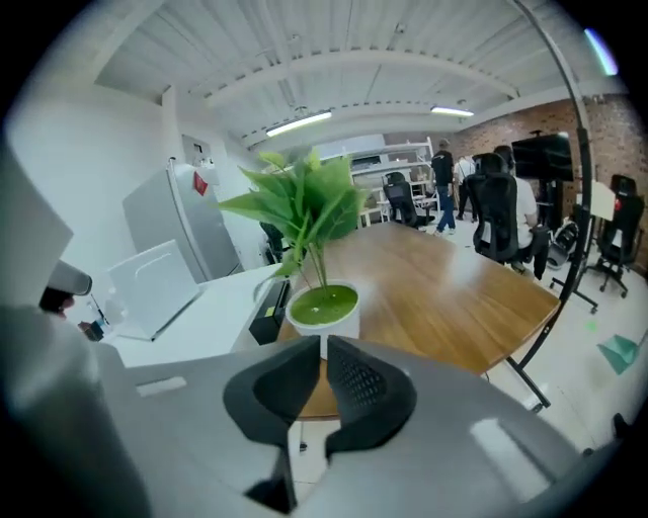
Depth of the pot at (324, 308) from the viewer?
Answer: around 20.5 cm
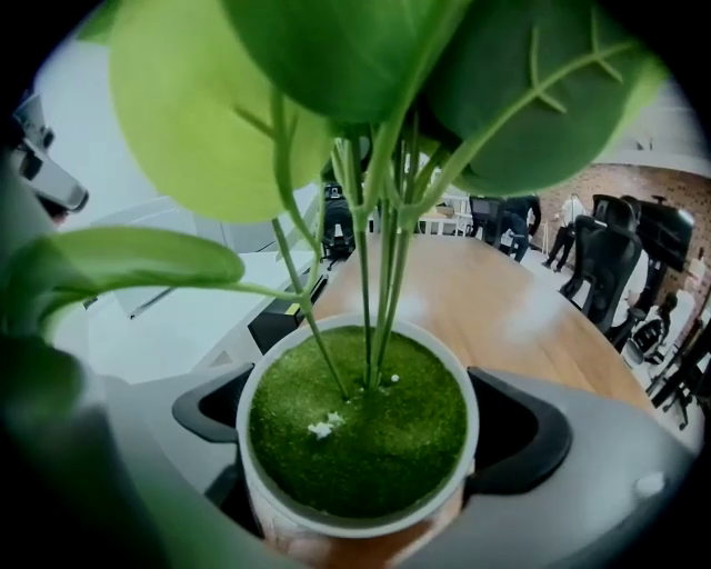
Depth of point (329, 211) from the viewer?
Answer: around 221.0 cm
